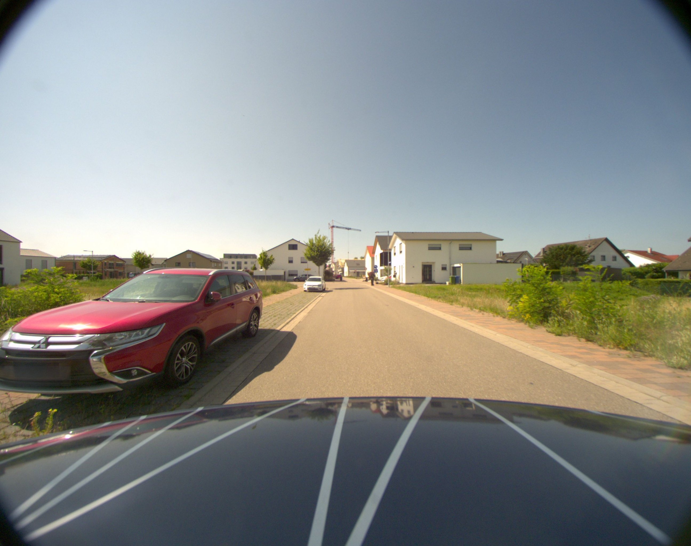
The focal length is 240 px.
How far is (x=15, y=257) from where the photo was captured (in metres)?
31.3

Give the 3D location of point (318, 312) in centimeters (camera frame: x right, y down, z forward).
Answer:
(-133, 170, 1137)

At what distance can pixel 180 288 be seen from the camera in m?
4.98

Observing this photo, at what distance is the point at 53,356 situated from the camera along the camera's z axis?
240 cm

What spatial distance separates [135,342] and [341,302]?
38.9 feet

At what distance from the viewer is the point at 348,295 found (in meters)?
19.3

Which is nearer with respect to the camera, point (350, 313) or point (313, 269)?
point (350, 313)

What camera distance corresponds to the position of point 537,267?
43.3m

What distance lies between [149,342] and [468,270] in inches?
1186

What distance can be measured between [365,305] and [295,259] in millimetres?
41662

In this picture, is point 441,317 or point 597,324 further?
point 441,317

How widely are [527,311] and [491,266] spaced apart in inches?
954

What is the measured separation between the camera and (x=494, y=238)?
30973 millimetres

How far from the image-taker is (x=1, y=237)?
3040cm

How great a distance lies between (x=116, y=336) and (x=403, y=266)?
3136 cm

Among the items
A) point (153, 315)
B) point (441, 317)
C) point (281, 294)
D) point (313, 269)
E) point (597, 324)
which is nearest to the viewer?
point (153, 315)

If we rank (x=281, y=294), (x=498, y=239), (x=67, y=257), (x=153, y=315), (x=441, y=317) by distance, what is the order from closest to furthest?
(x=153, y=315)
(x=441, y=317)
(x=281, y=294)
(x=498, y=239)
(x=67, y=257)

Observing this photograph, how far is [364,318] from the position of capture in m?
9.26

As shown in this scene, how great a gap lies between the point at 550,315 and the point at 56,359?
30.3 feet

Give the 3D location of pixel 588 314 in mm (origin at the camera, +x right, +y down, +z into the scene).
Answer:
(5560, 889, 5584)

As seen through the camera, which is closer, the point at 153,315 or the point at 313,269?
the point at 153,315

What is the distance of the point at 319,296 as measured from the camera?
1936 cm

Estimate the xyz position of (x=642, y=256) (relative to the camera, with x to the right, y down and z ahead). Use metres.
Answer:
(85.82, -5.54, 70.55)
